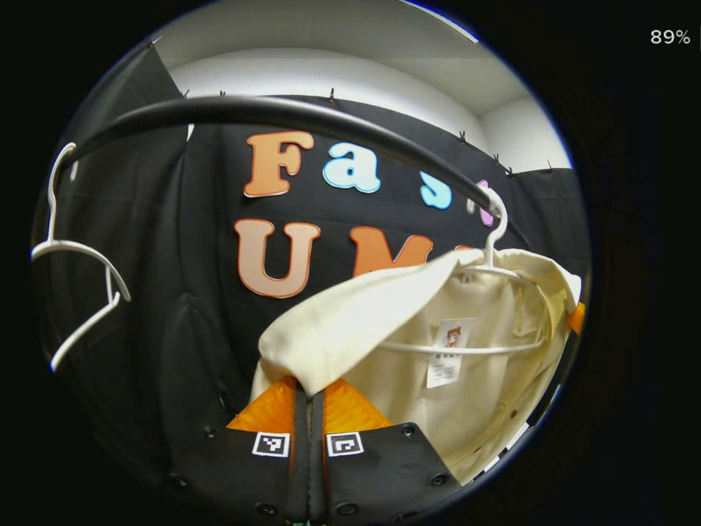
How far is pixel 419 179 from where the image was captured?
831 mm

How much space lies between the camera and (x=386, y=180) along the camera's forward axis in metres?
0.813

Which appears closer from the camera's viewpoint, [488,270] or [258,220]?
[488,270]

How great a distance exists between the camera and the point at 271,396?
0.092 meters

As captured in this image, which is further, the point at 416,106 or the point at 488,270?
the point at 416,106

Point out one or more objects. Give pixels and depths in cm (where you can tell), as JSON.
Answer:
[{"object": "empty hanger", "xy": [83, 285]}, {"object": "cream shirt", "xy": [448, 365], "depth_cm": 19.2}]

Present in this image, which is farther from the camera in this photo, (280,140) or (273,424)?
(280,140)

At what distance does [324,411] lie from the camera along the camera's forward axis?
0.279 feet

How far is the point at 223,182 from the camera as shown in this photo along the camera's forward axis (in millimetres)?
739

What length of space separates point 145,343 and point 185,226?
54.4cm

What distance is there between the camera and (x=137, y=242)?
53.1 centimetres

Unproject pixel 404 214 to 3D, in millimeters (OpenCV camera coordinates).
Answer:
(203, -199, 821)

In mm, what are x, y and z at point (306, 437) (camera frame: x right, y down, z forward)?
(-13, 77, 65)

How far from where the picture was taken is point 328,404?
91 mm

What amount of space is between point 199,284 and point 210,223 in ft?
0.882

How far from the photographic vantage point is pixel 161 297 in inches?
25.35

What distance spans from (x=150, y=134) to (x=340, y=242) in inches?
34.99

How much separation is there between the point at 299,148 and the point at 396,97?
2.070ft
